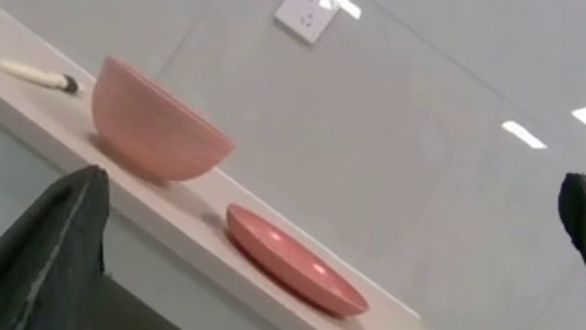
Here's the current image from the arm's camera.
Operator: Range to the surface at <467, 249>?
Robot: about 41.1 inches
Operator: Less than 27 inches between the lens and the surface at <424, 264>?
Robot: nope
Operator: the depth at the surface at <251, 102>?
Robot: about 42.1 inches
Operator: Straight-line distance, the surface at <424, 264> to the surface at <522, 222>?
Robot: about 7.2 inches
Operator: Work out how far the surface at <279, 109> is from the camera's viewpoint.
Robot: about 42.0 inches
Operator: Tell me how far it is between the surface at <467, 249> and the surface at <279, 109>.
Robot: about 16.1 inches
